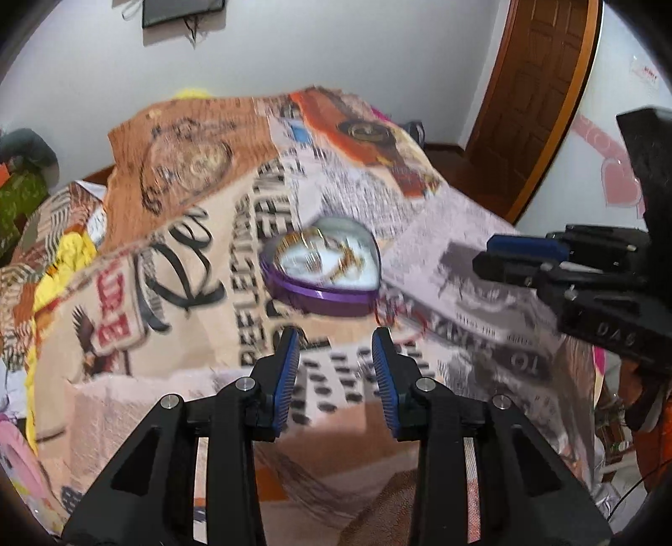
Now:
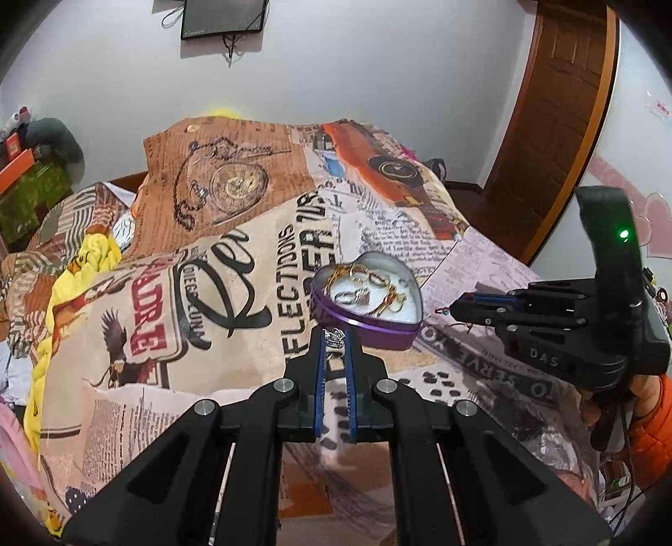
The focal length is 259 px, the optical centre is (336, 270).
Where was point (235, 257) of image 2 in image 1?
[193, 235]
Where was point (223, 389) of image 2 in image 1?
[181, 371]
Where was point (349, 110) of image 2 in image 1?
[317, 78]
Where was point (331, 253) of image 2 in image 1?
[288, 221]
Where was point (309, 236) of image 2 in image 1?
[264, 206]
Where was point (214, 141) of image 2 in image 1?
[176, 123]
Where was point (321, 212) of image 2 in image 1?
[280, 181]
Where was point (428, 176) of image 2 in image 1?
[401, 136]
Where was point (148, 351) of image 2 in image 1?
[114, 341]
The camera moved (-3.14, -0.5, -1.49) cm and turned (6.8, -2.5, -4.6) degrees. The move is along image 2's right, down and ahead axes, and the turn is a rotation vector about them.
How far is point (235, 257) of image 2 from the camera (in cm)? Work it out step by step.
Match in image 1: (193, 235)
Lens distortion: too large to triangulate
Depth by eye ≈ 29.1 cm
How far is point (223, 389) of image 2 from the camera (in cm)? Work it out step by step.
Match in image 1: (181, 371)
Lens distortion: too large to triangulate
Depth by eye ≈ 17.0 cm
